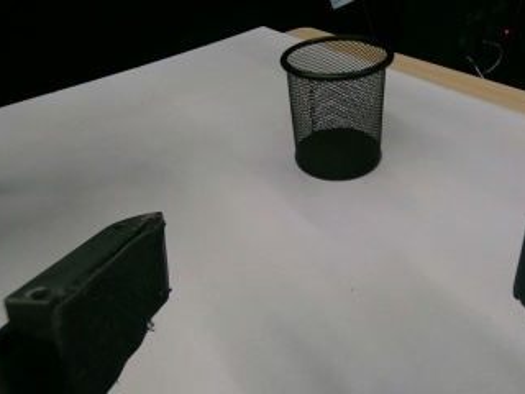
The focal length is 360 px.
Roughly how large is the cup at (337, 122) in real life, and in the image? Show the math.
Actual size ≈ 12.6 cm
Edge pixels: (337, 36), (337, 179)
Size in pixels = 179 − 36 = 143 px
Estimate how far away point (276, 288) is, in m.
0.24
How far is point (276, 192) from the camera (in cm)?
31.4
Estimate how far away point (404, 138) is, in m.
0.36
